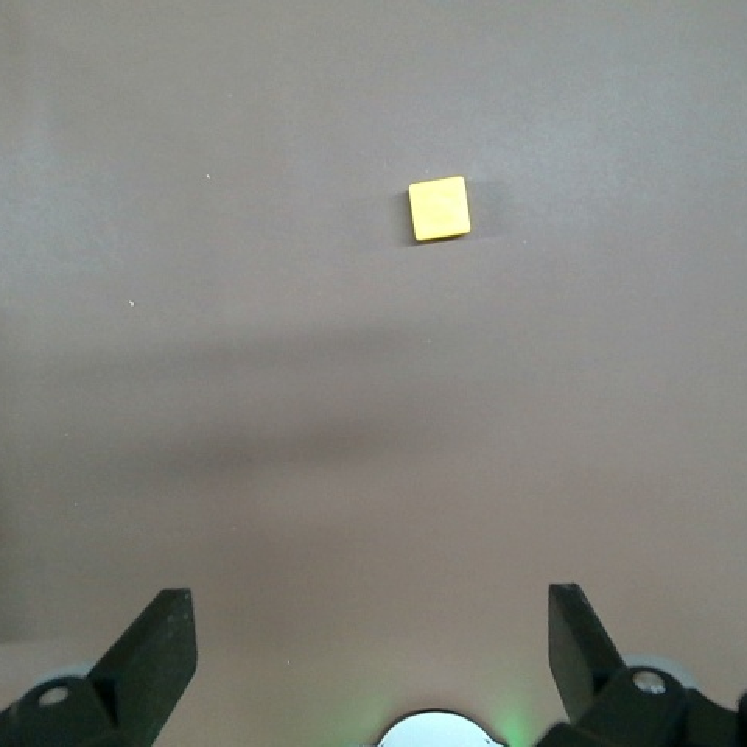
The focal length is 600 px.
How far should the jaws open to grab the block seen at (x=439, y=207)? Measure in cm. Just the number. 5.5
